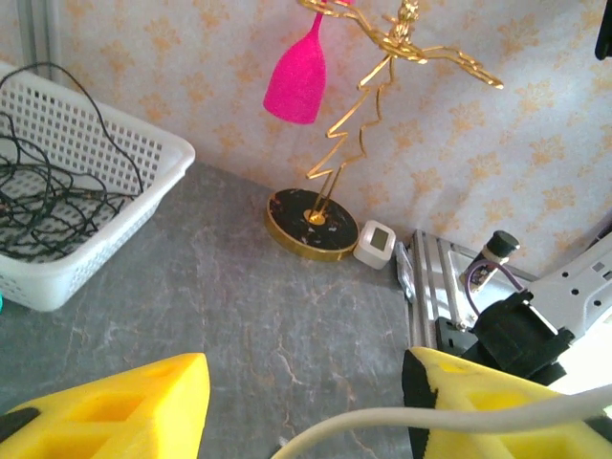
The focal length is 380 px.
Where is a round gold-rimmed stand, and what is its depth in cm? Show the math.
Position in the image: (330, 241)
Opposite edges: (267, 204), (354, 246)
Apparent span = √((354 − 267)² + (246 − 204)²) = 97 px
True span ≈ 14.8 cm
Distance = focal length × true span ÷ apparent span = 380 × 14.8 ÷ 97 = 58.0 cm
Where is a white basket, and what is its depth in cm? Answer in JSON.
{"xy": [52, 115], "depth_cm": 47.4}
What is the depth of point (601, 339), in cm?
60.4
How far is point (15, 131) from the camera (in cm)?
48.7
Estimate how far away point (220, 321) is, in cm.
41.7
